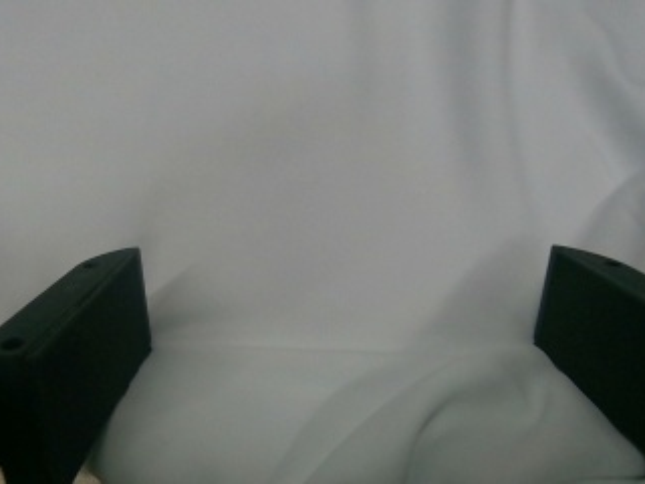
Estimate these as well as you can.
The spot at pixel column 174, row 89 lies at roughly 0.14 m from the camera.
From where the picture was taken, the spot at pixel column 51, row 243 is about 0.10 m away.
The spot at pixel column 222, row 55 has a depth from the camera of 0.15 m.
The distance between the lens and the spot at pixel column 444, row 41 is 0.16 m.
Measured point to point, the spot at pixel column 7, row 29 and the spot at pixel column 222, row 55 are 0.08 m apart.
The spot at pixel column 5, row 29 has a depth from the camera of 0.15 m.
Relative to the camera, the spot at pixel column 7, row 29 sits at a depth of 0.15 m.
Seen from the camera, the spot at pixel column 101, row 55 lies at a depth of 0.14 m.
